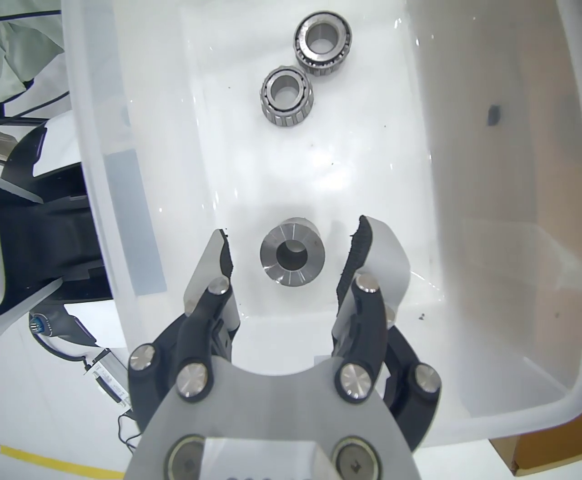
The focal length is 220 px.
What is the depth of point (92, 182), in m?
0.083
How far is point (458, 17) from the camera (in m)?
0.103
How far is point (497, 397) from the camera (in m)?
0.121
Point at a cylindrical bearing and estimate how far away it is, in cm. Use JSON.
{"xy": [322, 25], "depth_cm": 13.5}
